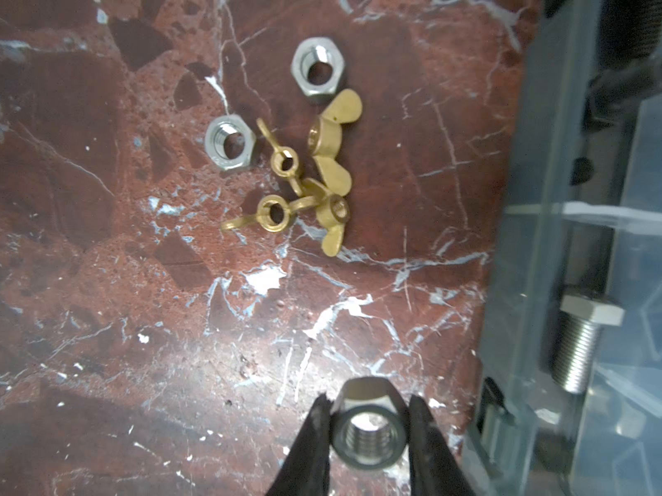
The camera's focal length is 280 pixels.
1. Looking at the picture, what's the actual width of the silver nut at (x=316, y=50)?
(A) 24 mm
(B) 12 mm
(A)
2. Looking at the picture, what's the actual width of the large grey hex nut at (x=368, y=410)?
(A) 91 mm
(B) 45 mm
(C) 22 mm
(C)
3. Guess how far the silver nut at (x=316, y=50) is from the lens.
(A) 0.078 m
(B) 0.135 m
(B)
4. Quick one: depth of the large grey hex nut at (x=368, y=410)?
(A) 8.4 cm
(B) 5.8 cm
(A)
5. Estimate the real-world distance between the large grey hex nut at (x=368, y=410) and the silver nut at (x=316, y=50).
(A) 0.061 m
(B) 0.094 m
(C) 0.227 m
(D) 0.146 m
(D)
